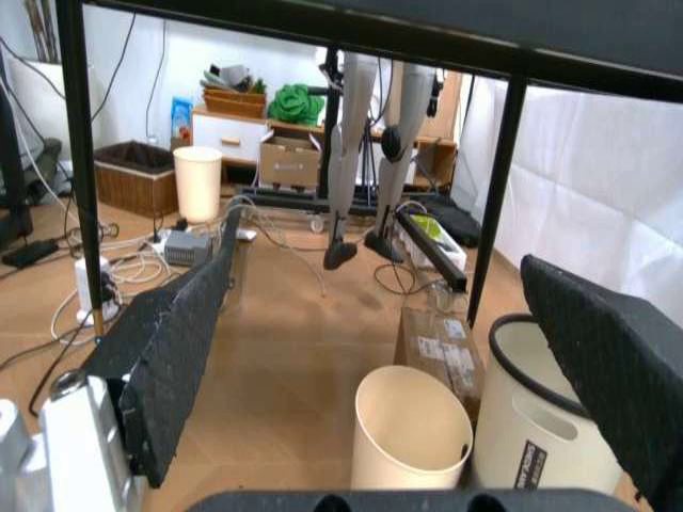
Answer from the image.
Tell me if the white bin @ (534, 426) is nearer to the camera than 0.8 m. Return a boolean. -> true
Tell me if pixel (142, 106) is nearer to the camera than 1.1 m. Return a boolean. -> false
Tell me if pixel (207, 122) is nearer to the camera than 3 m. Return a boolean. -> true
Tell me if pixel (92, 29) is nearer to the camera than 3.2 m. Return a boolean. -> true
